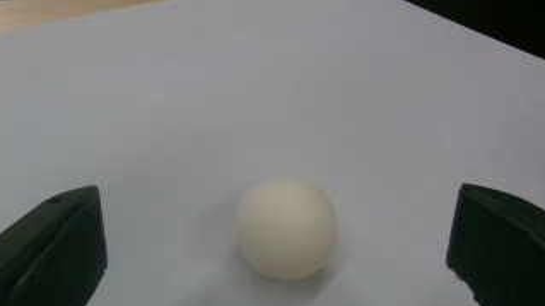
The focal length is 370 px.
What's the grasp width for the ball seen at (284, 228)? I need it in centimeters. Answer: 3.8 centimeters
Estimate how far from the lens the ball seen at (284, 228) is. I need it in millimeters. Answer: 129 millimeters
